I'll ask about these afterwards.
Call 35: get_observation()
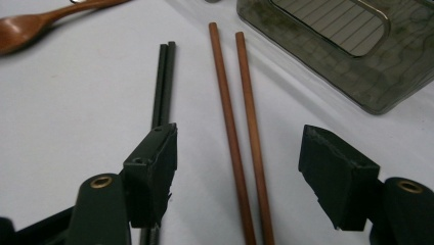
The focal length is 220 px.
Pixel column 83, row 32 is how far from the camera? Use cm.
20.5 centimeters.
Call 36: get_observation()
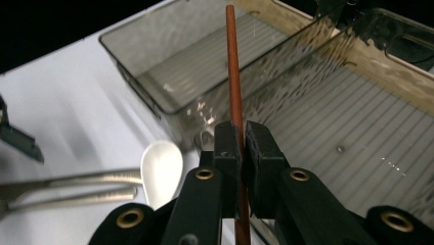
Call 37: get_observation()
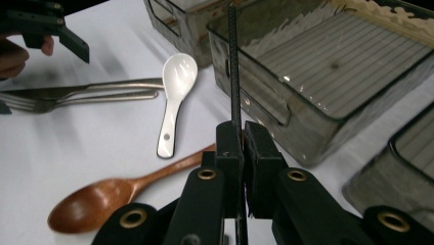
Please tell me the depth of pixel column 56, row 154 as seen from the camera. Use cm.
23.7 centimeters.
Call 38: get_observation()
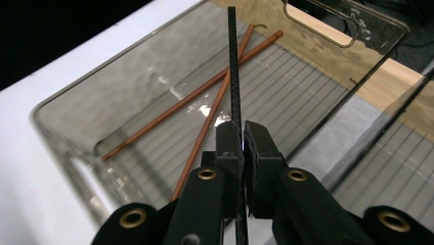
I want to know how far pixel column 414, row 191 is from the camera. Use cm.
18.8 centimeters.
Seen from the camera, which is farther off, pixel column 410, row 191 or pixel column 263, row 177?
Pixel column 410, row 191.
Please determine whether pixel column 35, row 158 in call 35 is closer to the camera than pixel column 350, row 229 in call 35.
No.
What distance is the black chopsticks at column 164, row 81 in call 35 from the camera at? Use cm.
17.2 centimeters.
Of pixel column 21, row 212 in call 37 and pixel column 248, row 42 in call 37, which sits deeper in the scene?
Pixel column 248, row 42 in call 37.
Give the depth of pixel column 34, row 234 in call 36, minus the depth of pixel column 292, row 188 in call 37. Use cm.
14.9 centimeters.
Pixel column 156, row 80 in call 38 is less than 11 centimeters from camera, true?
No.
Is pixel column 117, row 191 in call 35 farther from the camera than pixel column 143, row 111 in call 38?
No.
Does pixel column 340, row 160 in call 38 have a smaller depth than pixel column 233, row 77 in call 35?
No.
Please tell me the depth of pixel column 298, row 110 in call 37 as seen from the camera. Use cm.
16.0 centimeters.
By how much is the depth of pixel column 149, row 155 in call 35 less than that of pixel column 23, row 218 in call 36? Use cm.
15.1 centimeters.
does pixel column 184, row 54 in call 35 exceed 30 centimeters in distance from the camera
No.
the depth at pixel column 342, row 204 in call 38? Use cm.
18.8 centimeters.
